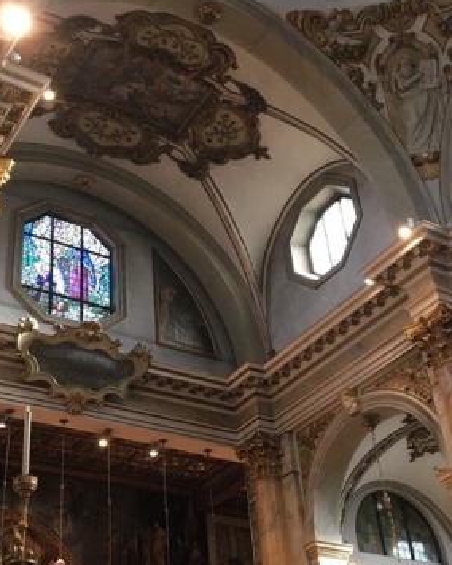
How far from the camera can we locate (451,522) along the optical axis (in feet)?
60.8

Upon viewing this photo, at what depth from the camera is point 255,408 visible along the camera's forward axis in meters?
14.6

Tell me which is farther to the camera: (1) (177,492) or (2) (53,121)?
(1) (177,492)

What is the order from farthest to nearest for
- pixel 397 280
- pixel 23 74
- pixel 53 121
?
1. pixel 53 121
2. pixel 397 280
3. pixel 23 74

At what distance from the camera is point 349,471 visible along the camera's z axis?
568 inches

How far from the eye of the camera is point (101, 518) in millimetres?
16280

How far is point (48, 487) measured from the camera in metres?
15.9

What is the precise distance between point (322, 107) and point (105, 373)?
5033 millimetres

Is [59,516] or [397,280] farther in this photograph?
[59,516]

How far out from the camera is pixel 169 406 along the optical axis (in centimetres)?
1436

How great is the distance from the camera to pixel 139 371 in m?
14.0

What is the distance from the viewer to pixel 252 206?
15.5 metres

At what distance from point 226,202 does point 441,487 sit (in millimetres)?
7165

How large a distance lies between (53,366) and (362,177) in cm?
551

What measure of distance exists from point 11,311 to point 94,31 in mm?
4296

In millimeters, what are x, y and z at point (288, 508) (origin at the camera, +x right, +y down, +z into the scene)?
(918, 3314, 13733)

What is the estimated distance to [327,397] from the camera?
13668 mm

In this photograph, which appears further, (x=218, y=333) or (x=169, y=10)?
(x=218, y=333)

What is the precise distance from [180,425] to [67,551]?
320 centimetres

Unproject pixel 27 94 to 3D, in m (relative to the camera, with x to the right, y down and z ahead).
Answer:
(-1.98, -1.88, 9.17)

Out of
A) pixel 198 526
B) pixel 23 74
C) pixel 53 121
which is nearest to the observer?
pixel 23 74

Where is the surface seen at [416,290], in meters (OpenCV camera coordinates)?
(2.42, 0.10, 11.91)

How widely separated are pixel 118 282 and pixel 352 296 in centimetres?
429
